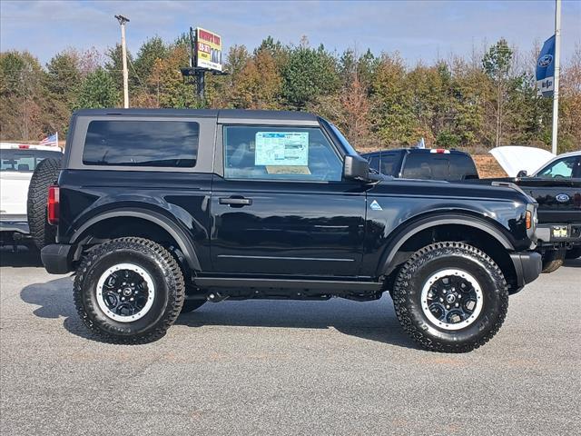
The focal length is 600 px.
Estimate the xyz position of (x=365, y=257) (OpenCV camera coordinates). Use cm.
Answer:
(65, 34, 517)

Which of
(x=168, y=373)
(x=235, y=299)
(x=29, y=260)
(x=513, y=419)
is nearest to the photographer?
(x=513, y=419)

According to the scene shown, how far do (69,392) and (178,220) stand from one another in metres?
1.67

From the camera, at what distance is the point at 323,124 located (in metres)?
5.37

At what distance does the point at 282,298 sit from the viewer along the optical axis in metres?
5.49

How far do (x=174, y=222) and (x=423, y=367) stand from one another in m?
2.42

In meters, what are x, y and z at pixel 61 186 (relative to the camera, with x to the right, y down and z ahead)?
(-2.03, -0.28, 5.29)

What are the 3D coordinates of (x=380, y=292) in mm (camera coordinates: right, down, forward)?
(825, 676, 5457)

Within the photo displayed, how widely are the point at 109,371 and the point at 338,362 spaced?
182 centimetres

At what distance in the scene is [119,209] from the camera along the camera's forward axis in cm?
524

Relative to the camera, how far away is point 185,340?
18.2 feet

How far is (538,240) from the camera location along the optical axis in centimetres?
769

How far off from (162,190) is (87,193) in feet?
2.19

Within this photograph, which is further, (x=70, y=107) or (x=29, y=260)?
(x=70, y=107)

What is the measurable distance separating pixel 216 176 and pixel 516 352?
3.02 meters

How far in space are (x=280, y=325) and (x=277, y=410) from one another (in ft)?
7.08

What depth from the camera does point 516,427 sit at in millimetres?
3674

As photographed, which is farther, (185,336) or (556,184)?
(556,184)

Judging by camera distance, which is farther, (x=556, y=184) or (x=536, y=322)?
(x=556, y=184)

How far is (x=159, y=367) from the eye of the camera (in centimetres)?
478

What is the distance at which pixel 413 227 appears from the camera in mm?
5113

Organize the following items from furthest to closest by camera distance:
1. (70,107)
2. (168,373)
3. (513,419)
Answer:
(70,107)
(168,373)
(513,419)

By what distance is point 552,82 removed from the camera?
17.7 m
